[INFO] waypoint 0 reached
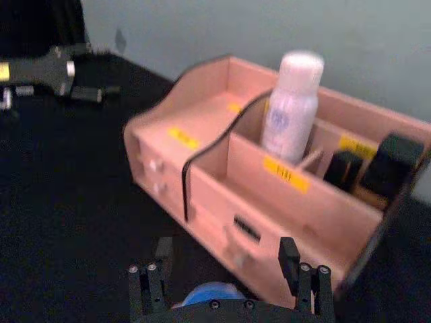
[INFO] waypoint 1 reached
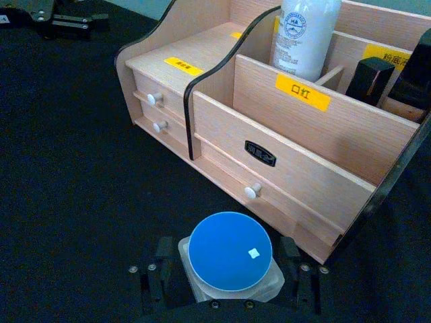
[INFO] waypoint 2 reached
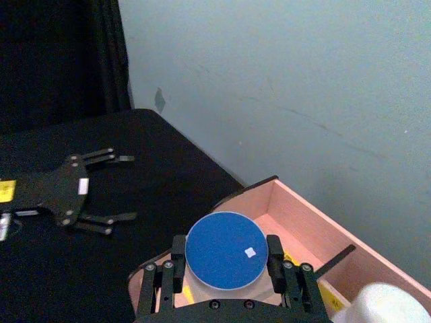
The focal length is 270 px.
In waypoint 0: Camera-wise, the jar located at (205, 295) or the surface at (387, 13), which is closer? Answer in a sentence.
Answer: When the jar located at (205, 295) and the surface at (387, 13) are compared by distance to the camera, the closer is the jar located at (205, 295).
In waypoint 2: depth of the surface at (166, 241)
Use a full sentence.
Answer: The camera's distance to the surface at (166, 241) comes out to 40.1 centimeters.
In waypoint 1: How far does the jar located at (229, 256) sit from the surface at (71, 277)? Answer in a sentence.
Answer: Taking depth into account, the surface at (71, 277) and the jar located at (229, 256) are 13.8 centimeters apart.
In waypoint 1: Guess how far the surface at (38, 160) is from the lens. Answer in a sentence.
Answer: The z-distance from the camera to the surface at (38, 160) is 30.4 centimeters.
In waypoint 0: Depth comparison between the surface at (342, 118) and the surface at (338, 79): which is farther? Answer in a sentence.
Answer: Between the surface at (342, 118) and the surface at (338, 79), the more distant from the lens is the surface at (338, 79).
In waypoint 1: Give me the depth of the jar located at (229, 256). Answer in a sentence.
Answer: The camera is separated from the jar located at (229, 256) by 16.5 centimeters.
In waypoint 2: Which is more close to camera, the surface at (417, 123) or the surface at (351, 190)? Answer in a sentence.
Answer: Of the two, the surface at (417, 123) and the surface at (351, 190), the one nearest the camera is the surface at (417, 123).
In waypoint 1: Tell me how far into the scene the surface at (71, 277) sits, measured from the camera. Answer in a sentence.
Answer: The range from the camera to the surface at (71, 277) is 21.3 centimeters.
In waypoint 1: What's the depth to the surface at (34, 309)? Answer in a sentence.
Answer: The range from the camera to the surface at (34, 309) is 19.8 centimeters.
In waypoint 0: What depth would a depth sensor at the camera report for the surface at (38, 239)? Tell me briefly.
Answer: The depth of the surface at (38, 239) is 30.0 centimeters.
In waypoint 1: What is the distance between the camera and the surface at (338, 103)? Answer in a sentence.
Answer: From where the picture was taken, the surface at (338, 103) is about 20.0 centimeters away.
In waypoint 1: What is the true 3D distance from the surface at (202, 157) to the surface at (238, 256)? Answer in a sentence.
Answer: Measured in 3D, the distance from the surface at (202, 157) to the surface at (238, 256) is 14.6 centimeters.
